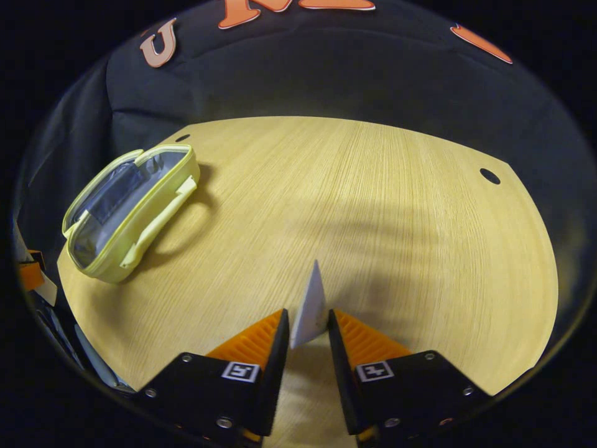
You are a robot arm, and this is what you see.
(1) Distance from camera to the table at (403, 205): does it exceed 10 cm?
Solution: yes
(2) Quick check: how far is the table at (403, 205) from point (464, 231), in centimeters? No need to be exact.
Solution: Roughly 11 cm.
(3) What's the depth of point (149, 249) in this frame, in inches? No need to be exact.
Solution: 10 in, roughly.
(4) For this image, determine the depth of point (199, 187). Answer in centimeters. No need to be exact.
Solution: It's about 33 cm away.
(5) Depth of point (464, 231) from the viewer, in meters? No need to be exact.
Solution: Its depth is about 0.21 m.
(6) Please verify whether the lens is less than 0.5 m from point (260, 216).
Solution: yes
